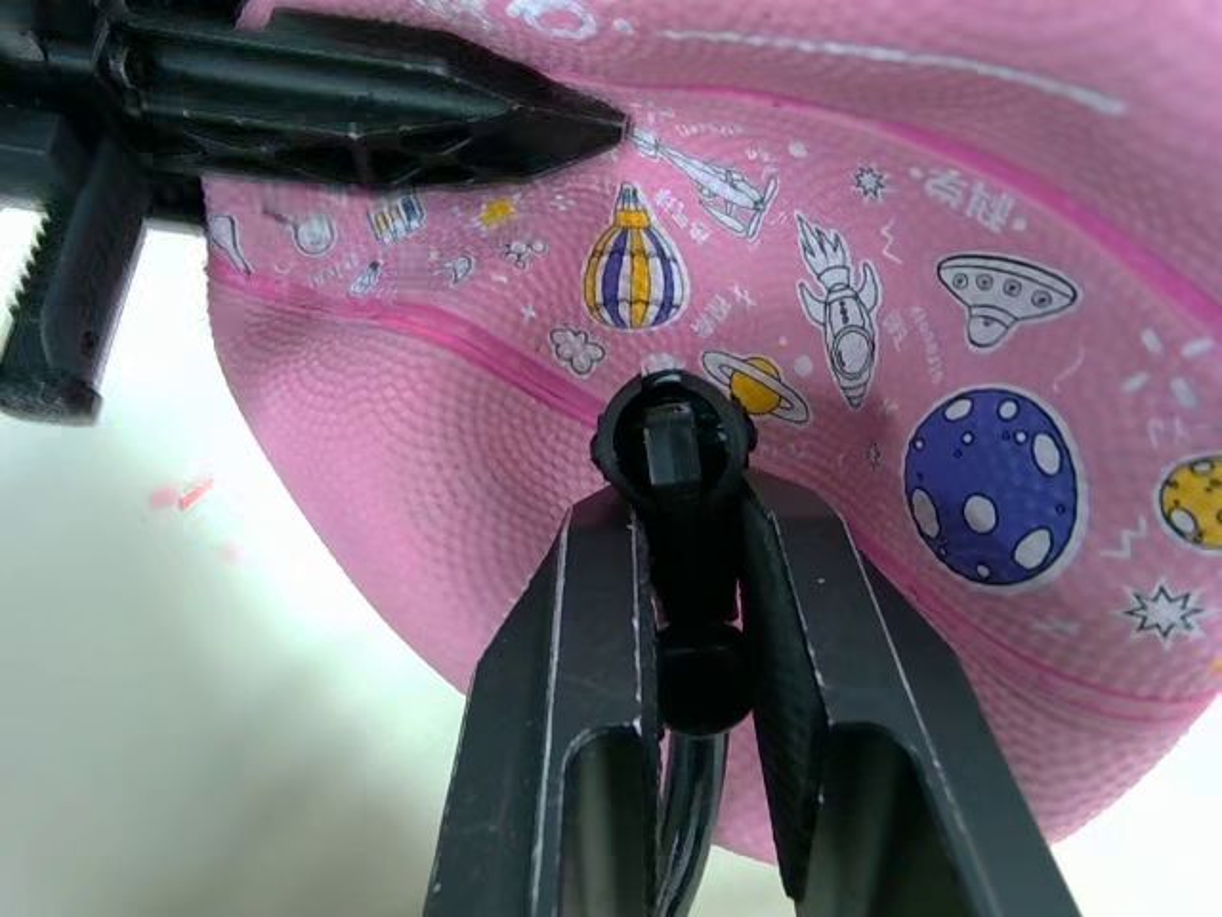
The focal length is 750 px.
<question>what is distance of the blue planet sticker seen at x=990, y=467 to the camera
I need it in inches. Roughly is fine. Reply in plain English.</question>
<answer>The blue planet sticker seen at x=990, y=467 lies at roughly 4in from the camera.</answer>
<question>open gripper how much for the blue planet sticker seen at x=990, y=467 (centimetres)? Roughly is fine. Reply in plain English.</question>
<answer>The blue planet sticker seen at x=990, y=467 measures 2cm across.</answer>
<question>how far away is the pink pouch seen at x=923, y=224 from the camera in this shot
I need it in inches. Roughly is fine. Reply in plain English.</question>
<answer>Seen from the camera, the pink pouch seen at x=923, y=224 lies at a depth of 4in.</answer>
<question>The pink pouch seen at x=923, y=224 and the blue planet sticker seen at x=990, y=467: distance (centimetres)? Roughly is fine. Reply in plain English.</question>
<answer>Between the pink pouch seen at x=923, y=224 and the blue planet sticker seen at x=990, y=467, the distance is 3cm.</answer>
